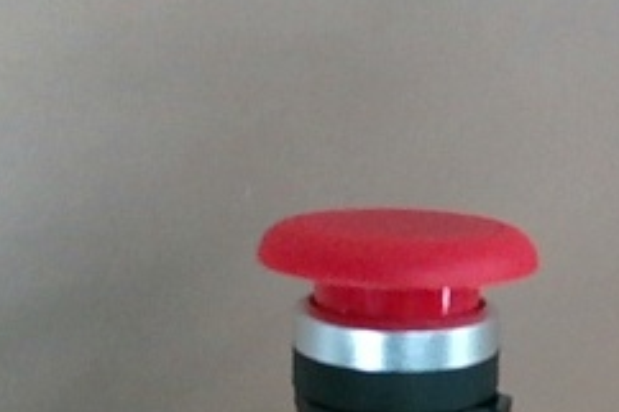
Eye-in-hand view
What's the span of the red button along its longest direction? Answer in a sentence. The overall length of the red button works out to 3.9 cm.
Find the distance between the red button and the camera. Answer in a sentence. From where the picture was taken, the red button is about 13.4 cm away.
